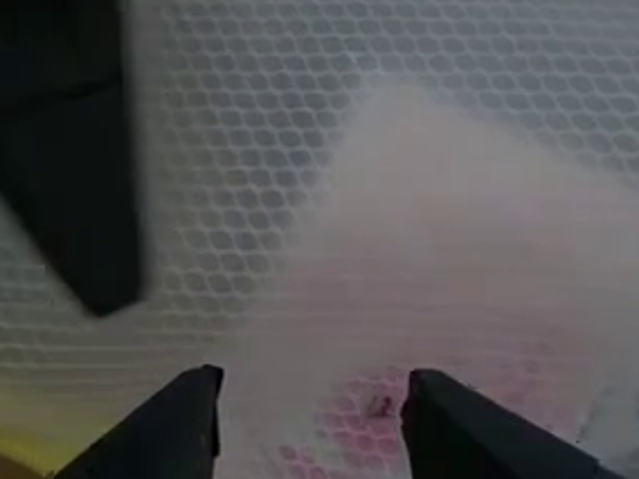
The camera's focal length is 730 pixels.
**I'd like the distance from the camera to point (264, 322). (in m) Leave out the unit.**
0.159

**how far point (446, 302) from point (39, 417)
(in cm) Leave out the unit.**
8.8

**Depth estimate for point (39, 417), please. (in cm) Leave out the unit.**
14.2

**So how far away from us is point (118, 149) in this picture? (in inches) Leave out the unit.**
4.6

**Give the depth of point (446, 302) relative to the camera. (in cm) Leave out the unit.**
15.9

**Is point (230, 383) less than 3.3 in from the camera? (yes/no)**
No

